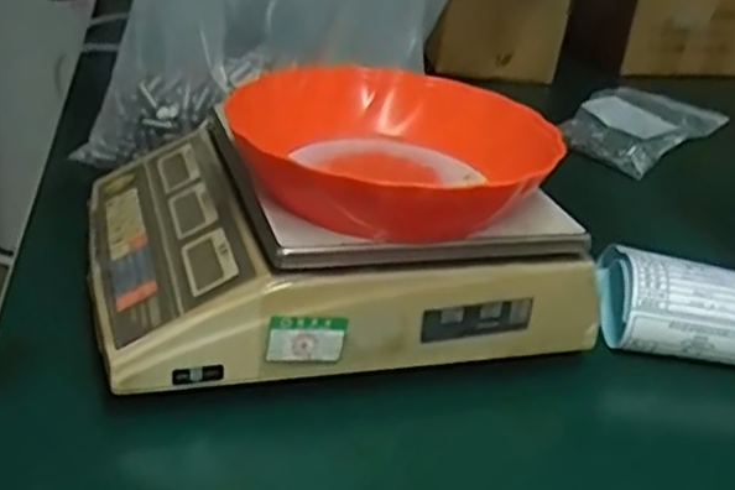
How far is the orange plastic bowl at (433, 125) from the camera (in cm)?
55.9
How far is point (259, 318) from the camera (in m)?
0.590
